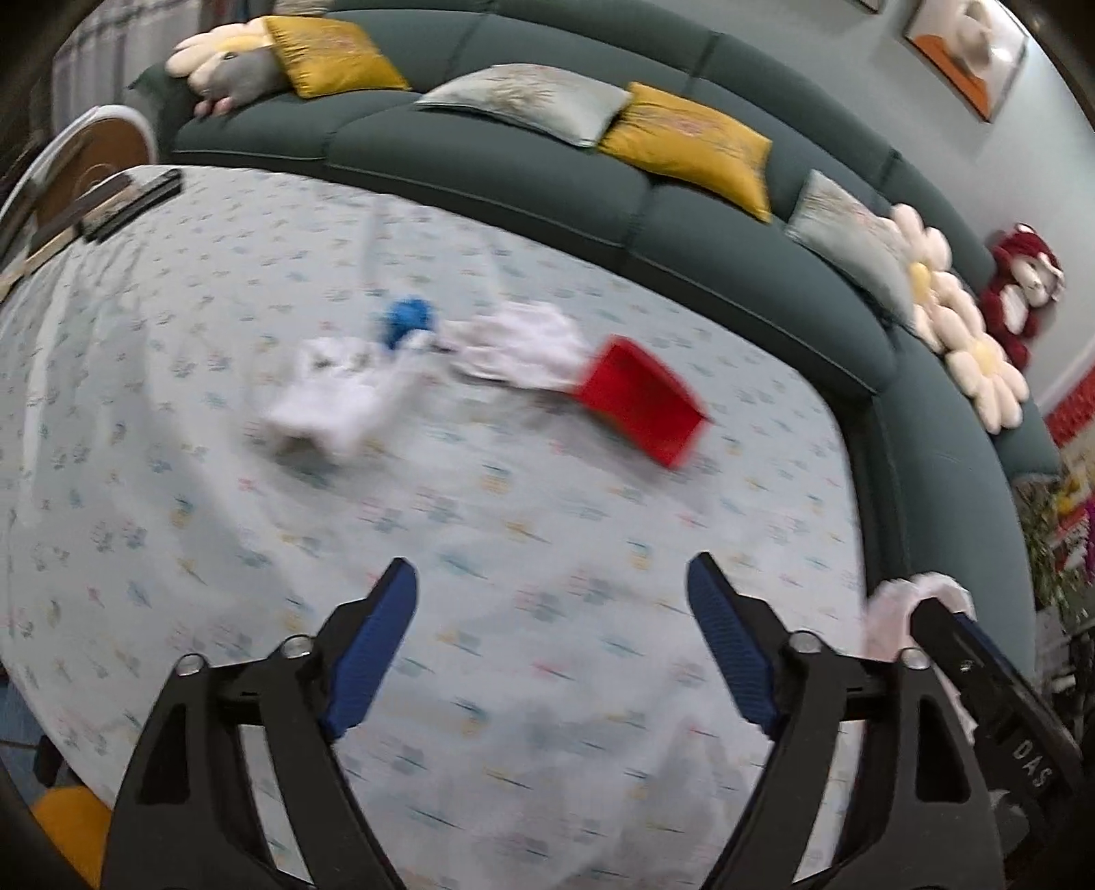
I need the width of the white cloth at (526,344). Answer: 10.7 centimeters
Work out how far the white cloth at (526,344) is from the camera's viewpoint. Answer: 28.6 centimeters
